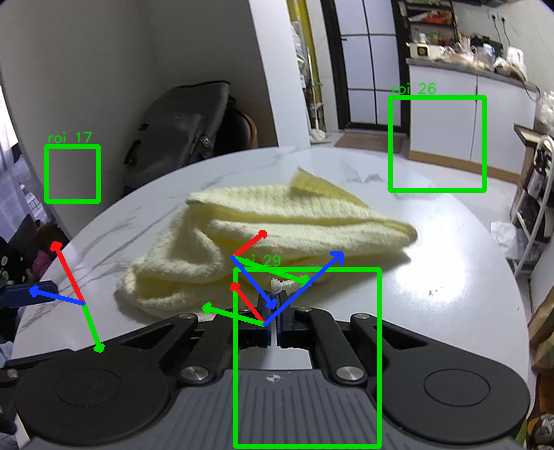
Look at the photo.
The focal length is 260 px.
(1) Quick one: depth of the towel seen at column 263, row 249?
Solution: 180 mm
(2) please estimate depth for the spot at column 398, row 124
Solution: 2163 mm
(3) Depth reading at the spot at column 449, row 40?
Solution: 1309 mm
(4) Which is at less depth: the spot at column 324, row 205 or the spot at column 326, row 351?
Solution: The spot at column 326, row 351
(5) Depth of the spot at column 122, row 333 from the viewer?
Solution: 187 mm
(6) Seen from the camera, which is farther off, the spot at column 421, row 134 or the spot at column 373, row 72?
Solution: The spot at column 373, row 72
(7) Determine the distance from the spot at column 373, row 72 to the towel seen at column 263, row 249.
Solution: 2435 mm
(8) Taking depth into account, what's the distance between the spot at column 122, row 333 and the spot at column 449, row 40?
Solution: 2395 mm
